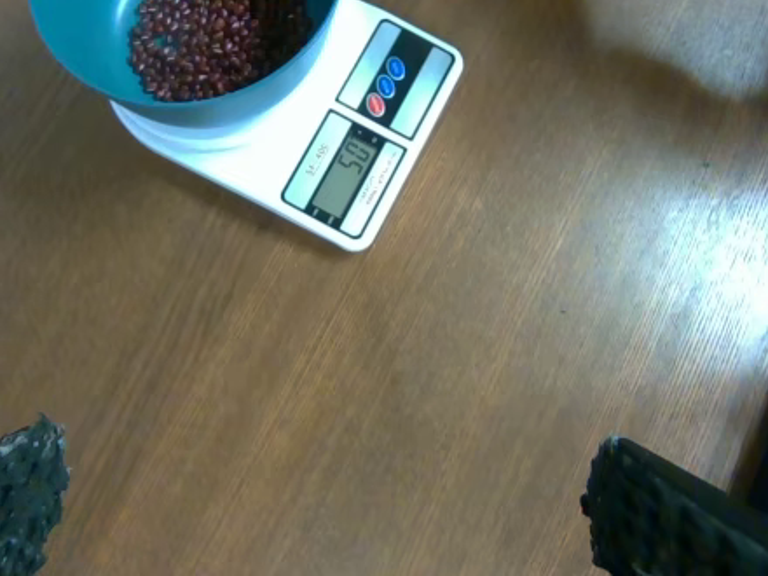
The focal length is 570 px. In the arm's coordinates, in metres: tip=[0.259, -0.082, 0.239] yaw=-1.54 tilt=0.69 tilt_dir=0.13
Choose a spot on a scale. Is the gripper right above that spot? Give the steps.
Scale: pixel (318, 159)
Spot straight below the gripper: (365, 415)
Gap right in the picture ≈ -0.028 m
Gap up in the picture ≈ 0.154 m
Picture right, in the arm's axes = (cos(yaw), sin(yaw)) = (cos(-1.54), sin(-1.54)) = (0.031, -1.000)
Picture up, in the arm's axes = (-sin(yaw), cos(yaw)) = (1.000, 0.031)
Move = gap right * picture right + gap up * picture up = -0.028 * (0.031, -1.000) + 0.154 * (1.000, 0.031) = (0.153, 0.033) m
Goal = tip + move = (0.259, -0.082) + (0.153, 0.033) = (0.412, -0.049) m
Distance to move = sqrt(0.153^2 + 0.033^2) = 0.157 m
Lined up (within 0.02 m)? 0.157 >= 0.02, so no
